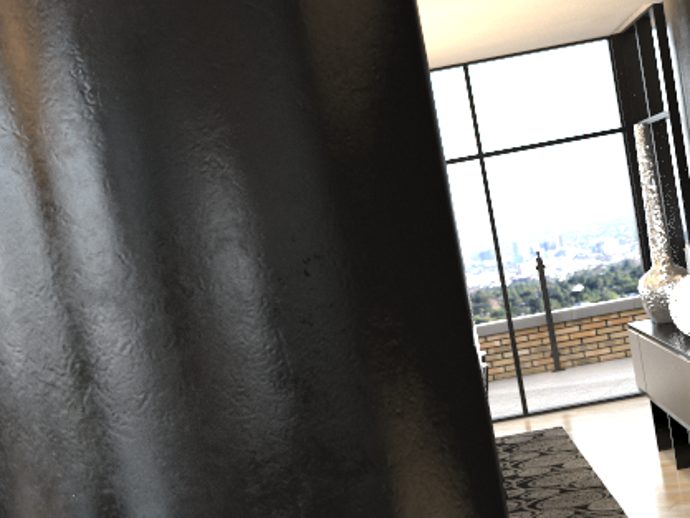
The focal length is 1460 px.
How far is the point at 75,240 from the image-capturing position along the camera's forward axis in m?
2.11

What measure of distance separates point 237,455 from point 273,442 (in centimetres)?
6

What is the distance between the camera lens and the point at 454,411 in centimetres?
233

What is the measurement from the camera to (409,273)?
90.3 inches

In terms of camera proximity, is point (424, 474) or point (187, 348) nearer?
point (187, 348)

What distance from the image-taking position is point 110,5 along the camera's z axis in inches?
83.1

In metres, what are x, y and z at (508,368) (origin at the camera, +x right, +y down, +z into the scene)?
(1.27, 0.85, 11.30)

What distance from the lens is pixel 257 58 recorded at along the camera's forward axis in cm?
217

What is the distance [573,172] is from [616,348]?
4.55 feet

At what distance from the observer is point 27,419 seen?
7.01 feet

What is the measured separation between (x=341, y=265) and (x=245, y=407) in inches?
10.2

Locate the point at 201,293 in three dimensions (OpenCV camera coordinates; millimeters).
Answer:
(-206, 52, 2126)

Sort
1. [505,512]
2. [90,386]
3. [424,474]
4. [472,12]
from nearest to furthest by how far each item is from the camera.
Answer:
[90,386] < [424,474] < [505,512] < [472,12]

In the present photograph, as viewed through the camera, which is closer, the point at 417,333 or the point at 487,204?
the point at 417,333

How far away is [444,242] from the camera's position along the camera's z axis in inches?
93.8

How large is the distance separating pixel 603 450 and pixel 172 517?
7361mm

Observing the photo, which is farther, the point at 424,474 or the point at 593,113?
the point at 593,113

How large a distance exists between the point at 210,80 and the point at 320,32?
194 millimetres

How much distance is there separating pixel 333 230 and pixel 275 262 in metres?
0.11

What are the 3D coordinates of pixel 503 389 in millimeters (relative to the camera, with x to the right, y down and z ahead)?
(1237, 1014, 11309)

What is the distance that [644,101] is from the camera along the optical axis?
35.3 feet

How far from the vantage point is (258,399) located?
214cm

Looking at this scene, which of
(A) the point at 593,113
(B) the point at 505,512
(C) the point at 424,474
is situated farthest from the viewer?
(A) the point at 593,113
